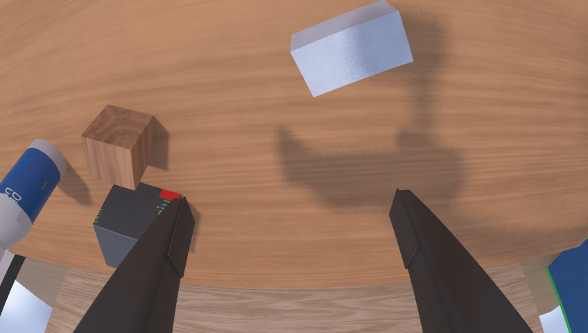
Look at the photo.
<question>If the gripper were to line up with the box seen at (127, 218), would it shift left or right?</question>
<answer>left</answer>
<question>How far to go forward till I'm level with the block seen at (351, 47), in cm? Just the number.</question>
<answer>7.5</answer>
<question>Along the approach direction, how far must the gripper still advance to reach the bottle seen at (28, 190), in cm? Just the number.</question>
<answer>6.6</answer>
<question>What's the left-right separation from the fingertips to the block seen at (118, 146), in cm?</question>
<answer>left by 11.8</answer>
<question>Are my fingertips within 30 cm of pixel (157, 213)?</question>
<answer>yes</answer>
